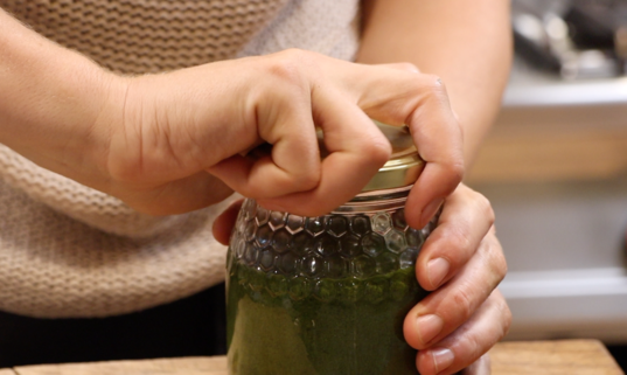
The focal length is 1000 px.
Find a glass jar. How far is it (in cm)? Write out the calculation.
Pixel: (327, 282)
Edge pixels: (236, 373), (420, 160)
Span in pixels = √((420 − 236)² + (373 − 160)²) = 281 px
Actual span ≈ 11.6 cm
Distance = focal length × actual span ÷ span in pixels = 1000 × 11.6 ÷ 281 = 41.3 cm
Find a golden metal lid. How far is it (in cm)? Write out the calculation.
Pixel: (397, 161)
Edge pixels: (319, 143), (424, 166)
Span in pixels = √((424 − 319)² + (166 − 143)²) = 107 px
Actual span ≈ 4.4 cm
Distance = focal length × actual span ÷ span in pixels = 1000 × 4.4 ÷ 107 = 41.1 cm
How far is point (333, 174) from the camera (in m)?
0.38
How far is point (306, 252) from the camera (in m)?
0.41
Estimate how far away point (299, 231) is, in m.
0.41
